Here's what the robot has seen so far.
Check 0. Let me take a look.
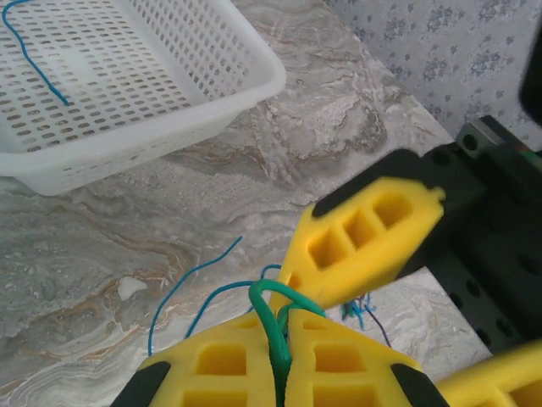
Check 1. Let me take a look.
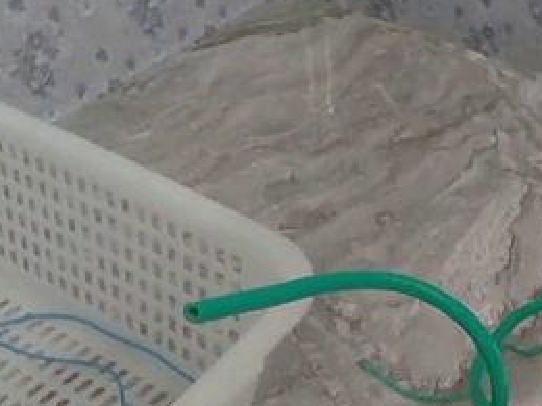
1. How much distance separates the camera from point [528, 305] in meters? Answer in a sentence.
Point [528, 305] sits about 0.469 metres away.
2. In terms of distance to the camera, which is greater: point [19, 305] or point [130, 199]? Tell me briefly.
Farther: point [19, 305]
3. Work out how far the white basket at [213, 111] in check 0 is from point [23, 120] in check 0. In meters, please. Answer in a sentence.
It comes to 0.183 metres.
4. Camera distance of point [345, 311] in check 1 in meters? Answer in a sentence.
That's 0.481 metres.
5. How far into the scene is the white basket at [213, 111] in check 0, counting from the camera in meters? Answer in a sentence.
It's about 0.258 metres away.
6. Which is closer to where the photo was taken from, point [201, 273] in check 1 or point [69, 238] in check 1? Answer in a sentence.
The closer one is point [201, 273] in check 1.
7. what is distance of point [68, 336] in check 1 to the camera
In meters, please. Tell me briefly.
0.477 metres.
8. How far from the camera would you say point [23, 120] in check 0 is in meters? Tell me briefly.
Estimated at 0.296 metres.
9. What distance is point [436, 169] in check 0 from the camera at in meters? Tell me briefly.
Approximately 0.103 metres.
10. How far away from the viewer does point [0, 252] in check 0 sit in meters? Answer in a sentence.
It's 0.247 metres away.
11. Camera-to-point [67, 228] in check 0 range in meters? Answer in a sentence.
It's roughly 0.274 metres from the lens.
